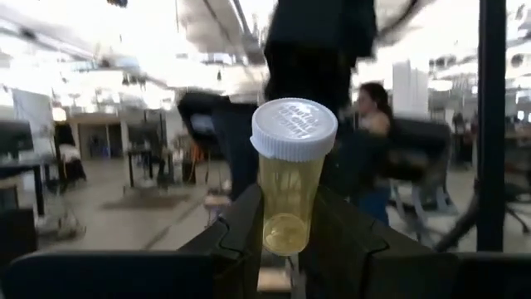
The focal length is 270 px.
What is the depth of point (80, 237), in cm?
310.6
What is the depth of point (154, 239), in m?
3.047
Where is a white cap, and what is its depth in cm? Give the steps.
Pixel: (294, 123)
Endpoints: (252, 126), (335, 133)
Size in the image = sqrt((335 - 252)^2 + (133 - 126)^2) = 83 px
Physical size: about 2.5 cm
Distance from the camera = focal length * physical size / size in the image = 270 * 2.5 / 83 = 8.1 cm
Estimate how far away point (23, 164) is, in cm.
330.9
